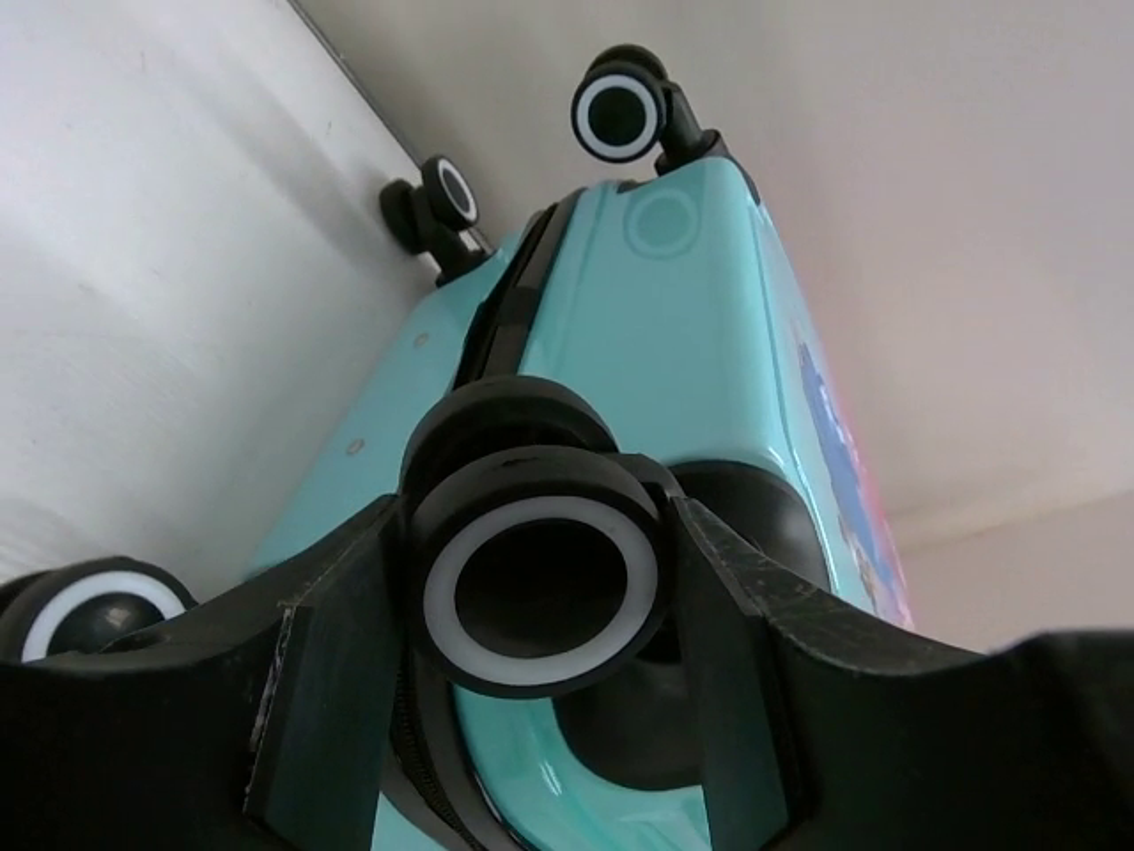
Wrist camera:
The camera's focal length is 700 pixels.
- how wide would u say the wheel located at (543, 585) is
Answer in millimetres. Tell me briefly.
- To grasp the wheel located at (543, 585), the gripper must open about 49 millimetres.
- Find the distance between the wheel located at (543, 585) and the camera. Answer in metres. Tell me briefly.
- Along the camera's viewing axis, the wheel located at (543, 585) is 0.132 metres out.
